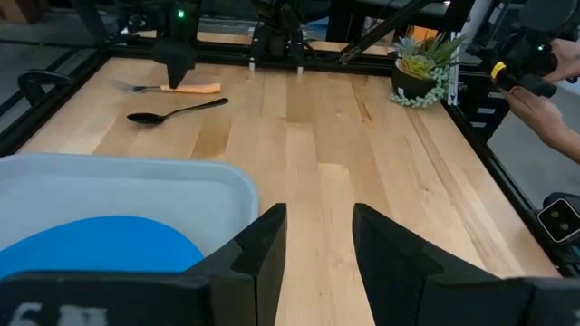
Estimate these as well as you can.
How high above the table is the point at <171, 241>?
It's 0.025m up.
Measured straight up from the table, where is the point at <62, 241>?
It's 0.020m up.
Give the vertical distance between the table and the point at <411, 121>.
It's 0.000m up.
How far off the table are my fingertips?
The tips are 0.220m up.
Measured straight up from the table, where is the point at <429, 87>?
Its height is 0.047m.
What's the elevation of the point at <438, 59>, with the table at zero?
Its height is 0.086m.
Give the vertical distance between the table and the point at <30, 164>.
It's 0.015m up.
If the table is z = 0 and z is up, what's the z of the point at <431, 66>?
It's 0.077m up.
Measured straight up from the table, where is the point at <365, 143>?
Its height is 0.000m.
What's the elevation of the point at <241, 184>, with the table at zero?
Its height is 0.018m.
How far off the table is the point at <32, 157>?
Its height is 0.021m.
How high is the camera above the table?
It's 0.308m up.
